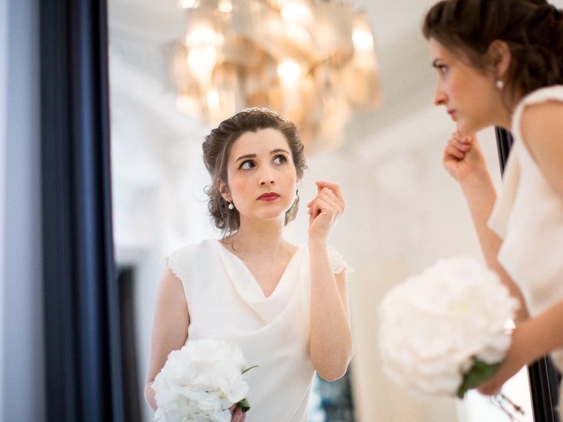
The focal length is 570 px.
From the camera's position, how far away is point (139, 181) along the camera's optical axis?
6.55 feet

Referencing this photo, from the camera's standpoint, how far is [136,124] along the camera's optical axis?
2.02 meters

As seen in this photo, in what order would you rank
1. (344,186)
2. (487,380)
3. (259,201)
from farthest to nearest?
(344,186)
(259,201)
(487,380)

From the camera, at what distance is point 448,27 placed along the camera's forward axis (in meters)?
1.09

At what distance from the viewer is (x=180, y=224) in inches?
77.4

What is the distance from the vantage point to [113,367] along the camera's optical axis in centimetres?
187

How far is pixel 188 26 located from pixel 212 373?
1.33 metres

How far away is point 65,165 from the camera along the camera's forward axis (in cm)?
199

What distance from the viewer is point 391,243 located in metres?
1.81

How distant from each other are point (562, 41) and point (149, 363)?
49.6 inches

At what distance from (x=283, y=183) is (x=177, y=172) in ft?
1.83

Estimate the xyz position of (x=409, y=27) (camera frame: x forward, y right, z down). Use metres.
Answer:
(1.90, 0.43, -0.61)

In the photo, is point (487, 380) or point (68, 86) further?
point (68, 86)

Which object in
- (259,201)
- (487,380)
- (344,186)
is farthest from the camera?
(344,186)

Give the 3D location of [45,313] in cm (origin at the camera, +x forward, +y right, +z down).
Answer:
(193, -80, 35)

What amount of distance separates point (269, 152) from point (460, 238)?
68 centimetres

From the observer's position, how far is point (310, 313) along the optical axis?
1.51 m

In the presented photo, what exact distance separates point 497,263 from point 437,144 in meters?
0.71

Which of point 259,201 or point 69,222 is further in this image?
point 69,222

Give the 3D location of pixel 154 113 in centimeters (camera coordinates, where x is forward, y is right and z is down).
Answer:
(202, -45, -35)

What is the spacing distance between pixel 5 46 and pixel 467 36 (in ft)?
5.49

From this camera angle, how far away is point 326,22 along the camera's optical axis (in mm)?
1938

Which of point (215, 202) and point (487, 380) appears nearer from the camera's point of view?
point (487, 380)
